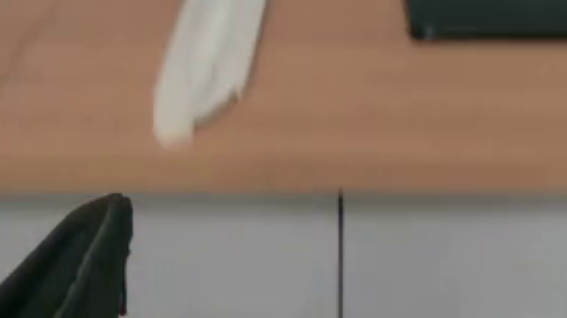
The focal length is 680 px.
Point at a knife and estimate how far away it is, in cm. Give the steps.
Location: (217, 44)
Opposite edges: (181, 6), (260, 31)
Size in the image = √((260 - 181)² + (31 - 6)²) = 83 px
Real size ≈ 3.5 cm
Depth = focal length × real size / size in the image = 680 × 3.5 / 83 = 28.7 cm
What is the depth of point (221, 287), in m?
0.306
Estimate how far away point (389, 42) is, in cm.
29.5
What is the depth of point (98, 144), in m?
0.241
